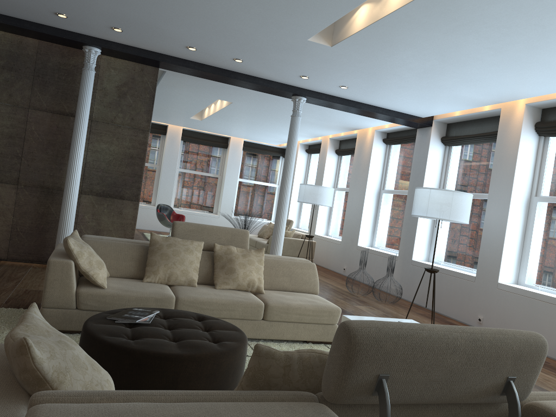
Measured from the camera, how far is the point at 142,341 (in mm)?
2747

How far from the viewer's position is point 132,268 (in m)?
4.36

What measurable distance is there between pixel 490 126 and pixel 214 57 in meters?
4.11

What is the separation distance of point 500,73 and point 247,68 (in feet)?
10.2

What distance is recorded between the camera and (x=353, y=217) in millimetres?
9917

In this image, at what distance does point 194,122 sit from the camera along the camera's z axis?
12307 mm

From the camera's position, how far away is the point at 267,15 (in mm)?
4535

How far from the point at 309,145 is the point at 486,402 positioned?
1188 centimetres

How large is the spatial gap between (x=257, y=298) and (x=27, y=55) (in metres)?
4.51

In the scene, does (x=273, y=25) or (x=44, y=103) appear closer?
(x=273, y=25)

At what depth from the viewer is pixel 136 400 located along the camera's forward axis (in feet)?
4.20

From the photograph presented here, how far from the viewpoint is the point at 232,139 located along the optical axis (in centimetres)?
1414

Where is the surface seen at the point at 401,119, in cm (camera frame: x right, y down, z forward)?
(198, -143, 770)

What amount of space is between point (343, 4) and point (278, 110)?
5014mm

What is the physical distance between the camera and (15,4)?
5292 millimetres

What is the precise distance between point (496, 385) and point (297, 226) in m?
11.8

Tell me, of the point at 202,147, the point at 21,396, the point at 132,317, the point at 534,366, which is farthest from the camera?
the point at 202,147

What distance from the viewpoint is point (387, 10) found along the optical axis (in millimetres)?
4142

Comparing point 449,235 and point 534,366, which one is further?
point 449,235

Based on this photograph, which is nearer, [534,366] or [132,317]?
[534,366]

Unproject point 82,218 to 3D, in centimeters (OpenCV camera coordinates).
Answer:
(-265, 14, 655)

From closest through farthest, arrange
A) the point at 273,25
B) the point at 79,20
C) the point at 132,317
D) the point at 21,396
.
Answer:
the point at 21,396, the point at 132,317, the point at 273,25, the point at 79,20

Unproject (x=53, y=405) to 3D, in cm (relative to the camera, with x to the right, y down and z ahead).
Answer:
(-54, 47, 115)
